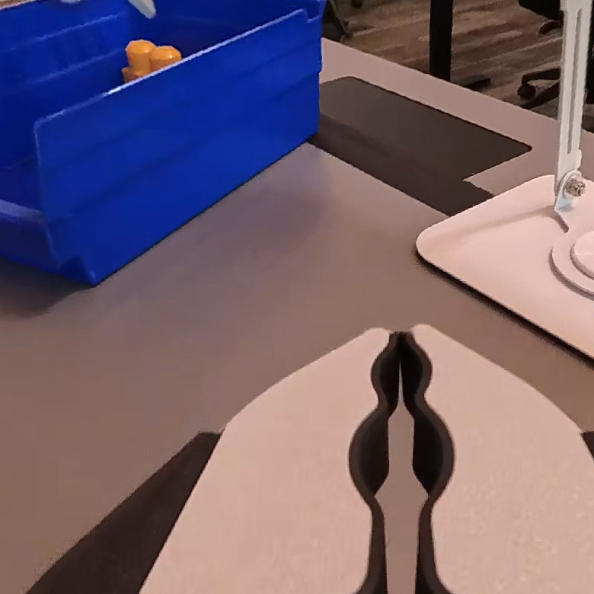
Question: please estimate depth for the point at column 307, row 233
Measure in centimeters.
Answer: The camera is 43 centimeters from the point at column 307, row 233.

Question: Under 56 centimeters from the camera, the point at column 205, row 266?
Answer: yes

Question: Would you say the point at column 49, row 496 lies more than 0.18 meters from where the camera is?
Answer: yes

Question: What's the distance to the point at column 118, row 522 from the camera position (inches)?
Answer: Its depth is about 3 inches.

